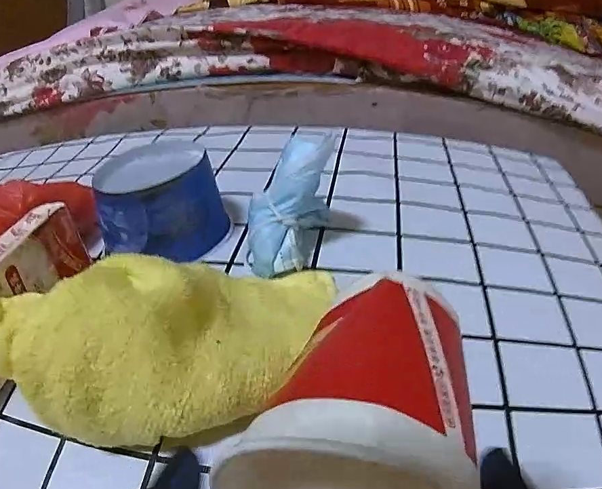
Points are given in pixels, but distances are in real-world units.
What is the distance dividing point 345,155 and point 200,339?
23.7 centimetres

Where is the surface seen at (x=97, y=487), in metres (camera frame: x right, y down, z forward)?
(-0.081, 0.086, 0.125)

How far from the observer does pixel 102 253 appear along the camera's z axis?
247mm

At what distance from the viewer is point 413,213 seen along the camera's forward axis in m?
0.266

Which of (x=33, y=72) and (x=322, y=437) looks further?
(x=33, y=72)

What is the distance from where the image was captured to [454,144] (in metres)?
0.372

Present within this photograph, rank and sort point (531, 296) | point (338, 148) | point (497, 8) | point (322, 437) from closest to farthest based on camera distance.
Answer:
point (322, 437), point (531, 296), point (338, 148), point (497, 8)

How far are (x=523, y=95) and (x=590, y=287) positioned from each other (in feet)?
0.903

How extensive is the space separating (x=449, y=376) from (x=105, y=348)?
10.7 cm

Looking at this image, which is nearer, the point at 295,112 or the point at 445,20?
the point at 295,112

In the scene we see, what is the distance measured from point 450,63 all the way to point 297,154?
29.4cm

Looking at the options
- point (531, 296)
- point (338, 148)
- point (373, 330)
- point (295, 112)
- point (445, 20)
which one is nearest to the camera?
point (373, 330)

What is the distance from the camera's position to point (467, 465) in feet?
0.240

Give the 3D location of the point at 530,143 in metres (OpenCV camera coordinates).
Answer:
(0.256, -0.130, 0.419)

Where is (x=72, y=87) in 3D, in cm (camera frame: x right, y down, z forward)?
(-29.6, -22.1, 46.2)

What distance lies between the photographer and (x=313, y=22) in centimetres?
45.5

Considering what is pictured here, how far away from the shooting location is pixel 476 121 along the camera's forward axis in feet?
1.379

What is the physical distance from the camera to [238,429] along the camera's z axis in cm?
14.4

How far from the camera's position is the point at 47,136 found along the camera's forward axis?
49.4 cm

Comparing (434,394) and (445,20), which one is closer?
(434,394)

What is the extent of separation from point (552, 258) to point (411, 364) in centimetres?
18.7

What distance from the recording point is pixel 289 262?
0.208 m

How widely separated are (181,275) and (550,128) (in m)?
0.436
